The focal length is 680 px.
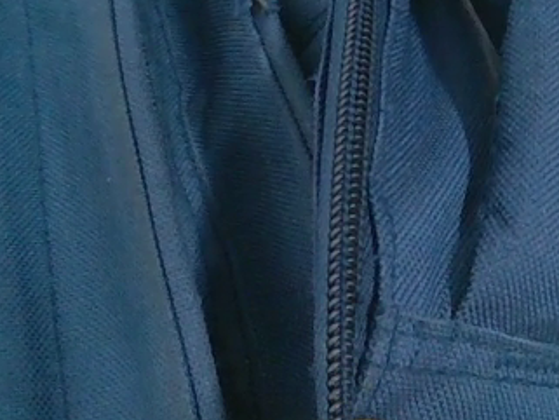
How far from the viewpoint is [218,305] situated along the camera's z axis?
146 mm

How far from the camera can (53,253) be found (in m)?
0.15

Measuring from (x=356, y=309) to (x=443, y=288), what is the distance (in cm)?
2.3

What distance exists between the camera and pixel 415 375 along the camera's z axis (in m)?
0.10

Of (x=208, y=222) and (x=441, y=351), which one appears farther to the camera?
(x=208, y=222)

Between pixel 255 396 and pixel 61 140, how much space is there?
0.07 meters

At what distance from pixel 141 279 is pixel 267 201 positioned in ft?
0.10

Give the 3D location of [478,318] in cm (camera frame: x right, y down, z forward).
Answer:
(3.2, 1.7, 10.6)

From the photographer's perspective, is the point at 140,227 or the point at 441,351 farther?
the point at 140,227

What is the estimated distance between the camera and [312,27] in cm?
15.6

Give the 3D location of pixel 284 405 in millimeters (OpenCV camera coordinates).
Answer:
(1, 39, 135)

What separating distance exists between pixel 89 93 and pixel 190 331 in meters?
0.06

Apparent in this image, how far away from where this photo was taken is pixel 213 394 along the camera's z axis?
130mm

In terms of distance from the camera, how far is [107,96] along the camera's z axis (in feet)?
0.50

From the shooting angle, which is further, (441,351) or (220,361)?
(220,361)

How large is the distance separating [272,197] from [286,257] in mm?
13

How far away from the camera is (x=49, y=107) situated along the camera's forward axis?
0.16 meters

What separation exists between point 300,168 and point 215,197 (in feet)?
0.08

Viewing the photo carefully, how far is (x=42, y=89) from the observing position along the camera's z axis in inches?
6.32

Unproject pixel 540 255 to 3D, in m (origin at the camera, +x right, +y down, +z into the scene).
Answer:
(0.043, 0.007, 0.109)

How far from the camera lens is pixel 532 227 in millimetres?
110
